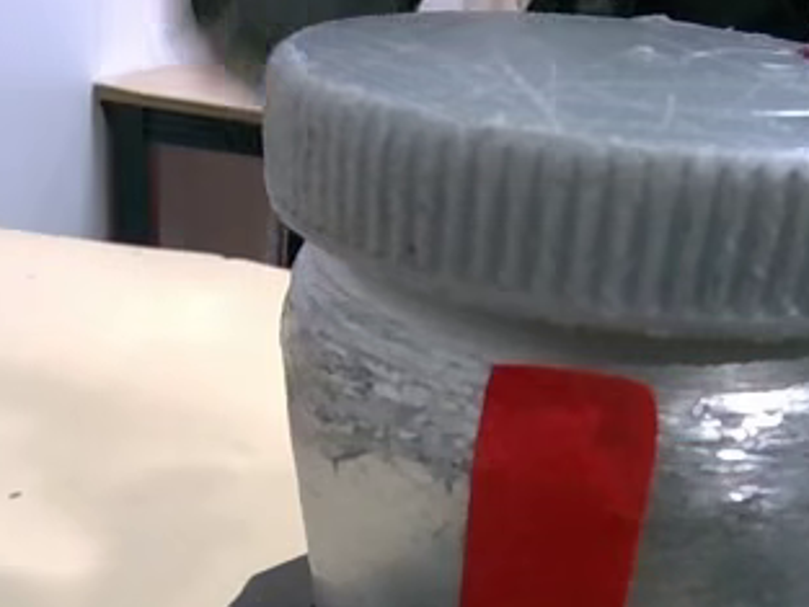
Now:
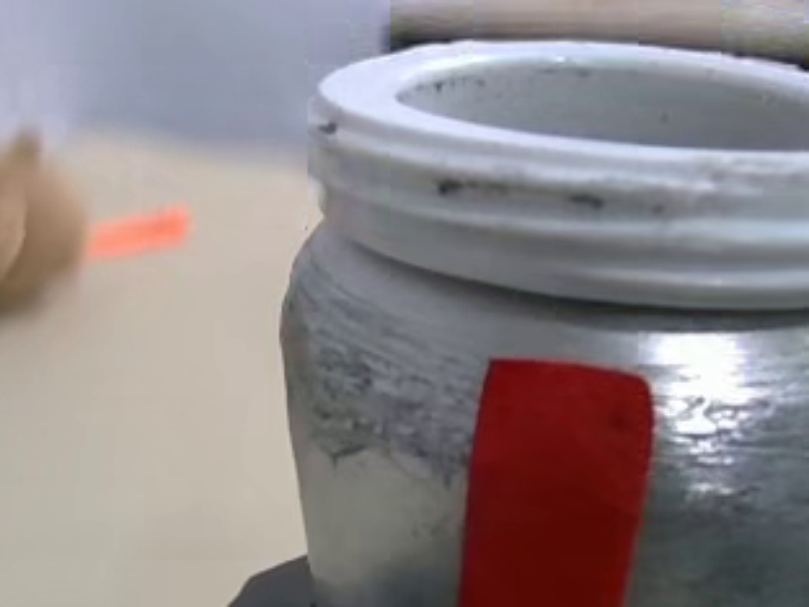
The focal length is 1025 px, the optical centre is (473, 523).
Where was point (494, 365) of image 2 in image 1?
moved
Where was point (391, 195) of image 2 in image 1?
moved
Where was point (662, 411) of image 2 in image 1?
moved
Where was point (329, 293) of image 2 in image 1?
on the gripper
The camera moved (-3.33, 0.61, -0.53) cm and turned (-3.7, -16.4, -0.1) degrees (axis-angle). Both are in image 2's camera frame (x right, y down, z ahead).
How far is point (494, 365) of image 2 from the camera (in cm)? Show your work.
Match in image 1: it moved, so can't triangulate
Depth ≈ 5.7 cm
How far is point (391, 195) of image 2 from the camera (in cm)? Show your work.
Match in image 1: it moved, so can't triangulate
Depth ≈ 5.8 cm
